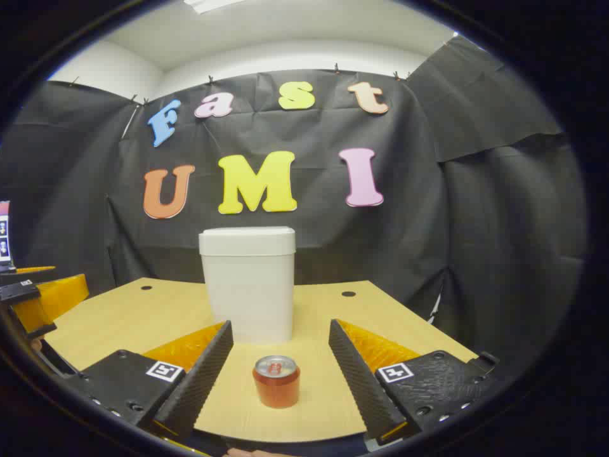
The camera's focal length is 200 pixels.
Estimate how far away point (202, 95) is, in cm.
88.1
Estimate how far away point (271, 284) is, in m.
0.41
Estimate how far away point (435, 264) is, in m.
0.76
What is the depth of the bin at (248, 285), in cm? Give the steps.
Actual span: about 19.4 cm
Edges: (205, 284), (294, 284)
Span in the image = 294 - 205 = 89 px
Distance from the camera = focal length * actual span / span in the image = 200 * 19.4 / 89 = 43.6 cm
